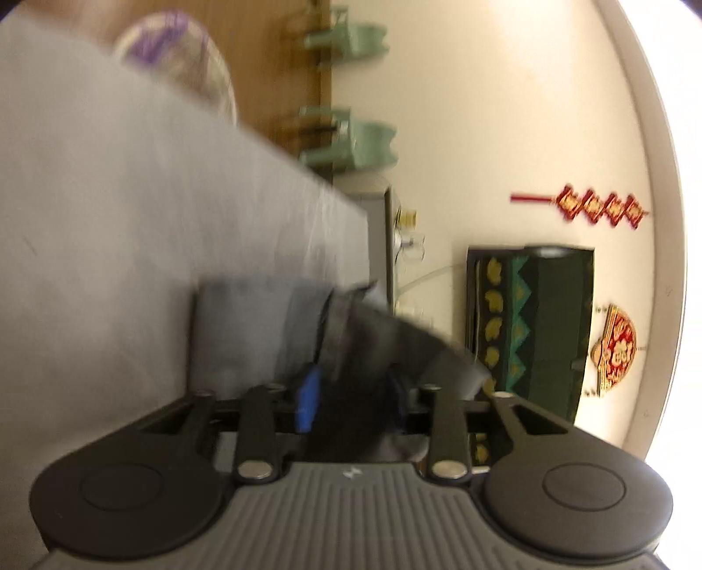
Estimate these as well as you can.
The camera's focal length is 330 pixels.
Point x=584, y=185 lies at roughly 1.6 m from the camera.
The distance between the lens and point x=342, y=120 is 1.5 m.
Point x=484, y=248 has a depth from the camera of 1.7 m.
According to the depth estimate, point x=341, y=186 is 1.8 m from the camera.
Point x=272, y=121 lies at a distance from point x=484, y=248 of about 1.3 m.
